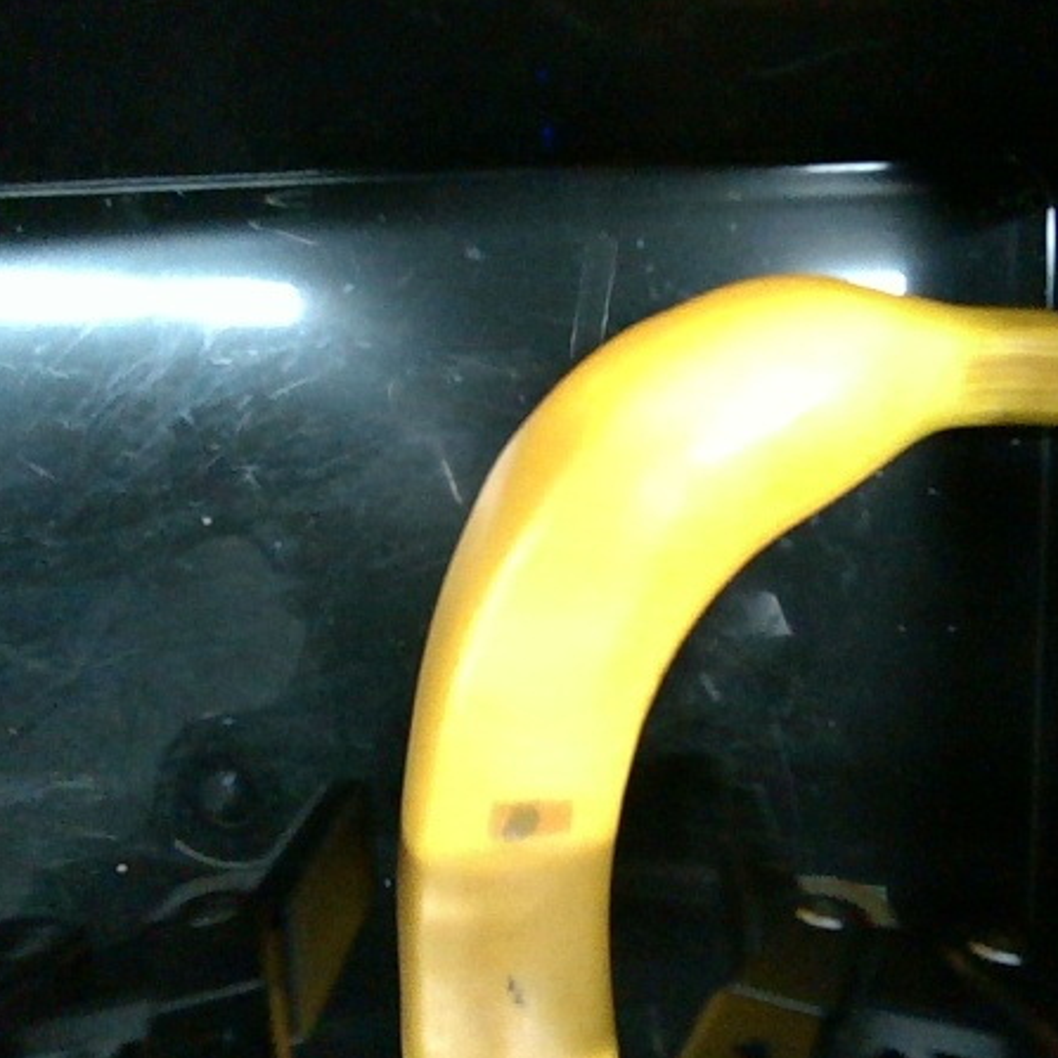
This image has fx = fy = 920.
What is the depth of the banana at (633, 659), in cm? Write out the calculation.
Physical size ≈ 12.2 cm
Edge pixels: (401, 978), (899, 296)
Size in pixels = √((899 − 401)² + (978 − 296)²) = 844 px
Distance = focal length × physical size ÷ size in pixels = 920 × 12.2 ÷ 844 = 13.3 cm
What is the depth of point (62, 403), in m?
0.159
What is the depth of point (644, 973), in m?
0.171
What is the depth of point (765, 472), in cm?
12.5
